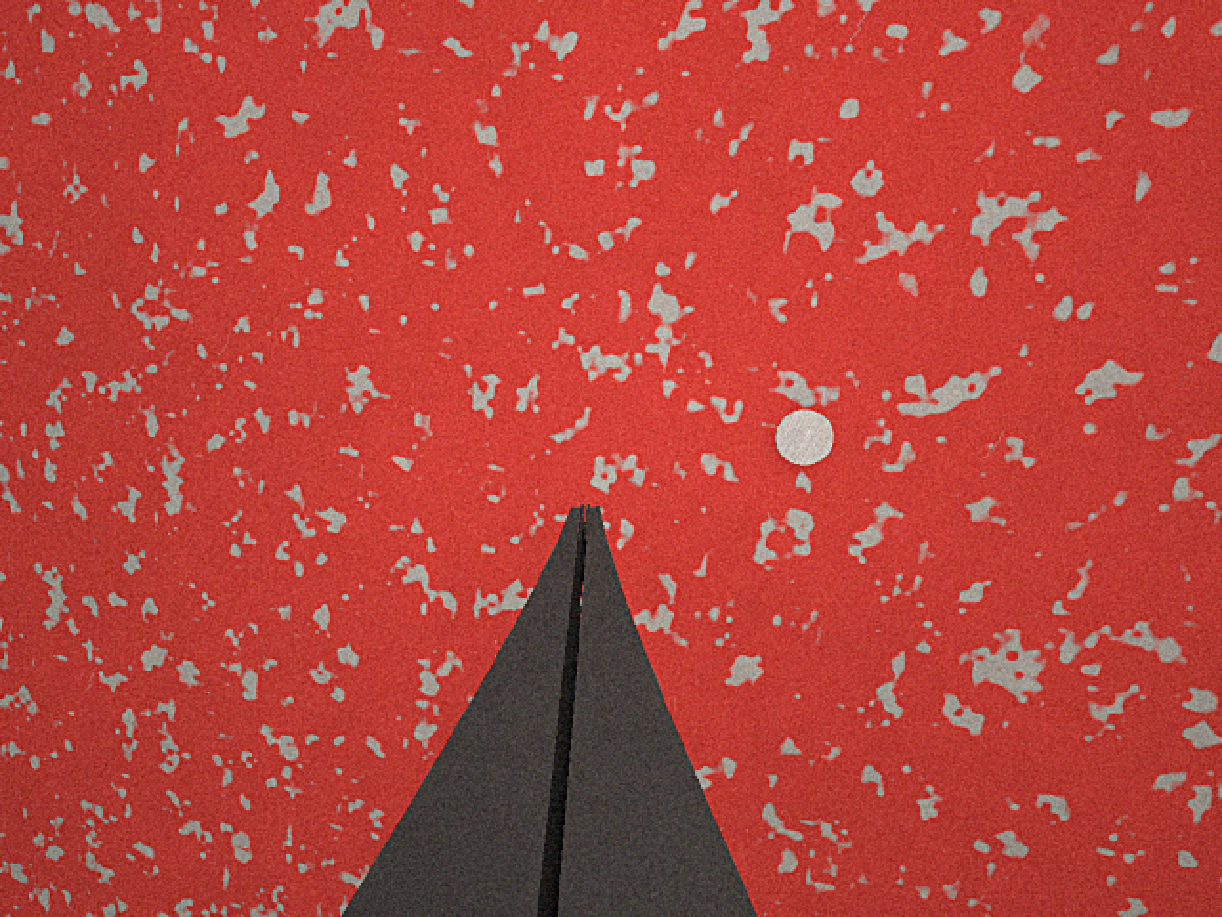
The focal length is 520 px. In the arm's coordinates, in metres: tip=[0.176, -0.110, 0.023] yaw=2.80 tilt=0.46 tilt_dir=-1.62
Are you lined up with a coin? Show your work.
Coin: at (804, 438)
Where the gripper would land: (604, 505)
Gap right in the image ≈ 0.069 m
Gap up in the image ≈ 0.024 m
Image right, in the arm's axes = (cos(yaw), sin(yaw)) = (cos(2.80), sin(2.80)) = (-0.942, 0.335)
Image up, in the arm's axes = (-sin(yaw), cos(yaw)) = (-0.335, -0.942)
Move = gap right * image right + gap up * image up = 0.069 * (-0.942, 0.335) + 0.024 * (-0.335, -0.942) = (-0.073, 0.001) m
Target = tip + move = (0.176, -0.110) + (-0.073, 0.001) = (0.103, -0.109) m
Length of the move = sqrt((-0.073)^2 + 0.001^2) = 0.073 m
Lined up (within 0.02 m)? 0.073 >= 0.02, so no
